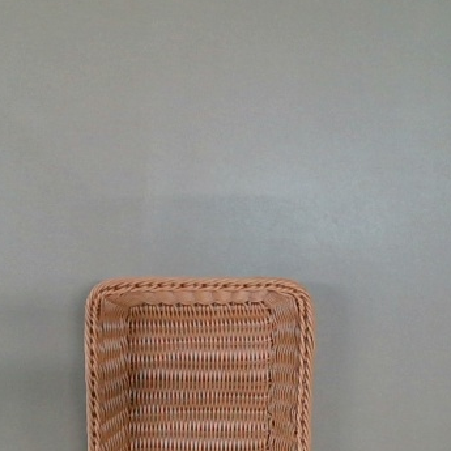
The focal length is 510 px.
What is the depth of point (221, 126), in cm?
57.6
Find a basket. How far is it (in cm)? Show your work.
Pixel: (201, 361)
Edges: (88, 428), (309, 428)
Apparent size = 309 - 88 = 221 px
Real size ≈ 23.9 cm
Distance from the camera = focal length × real size / apparent size = 510 × 23.9 / 221 = 55.2 cm
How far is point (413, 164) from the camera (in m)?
0.579
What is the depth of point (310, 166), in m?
0.580
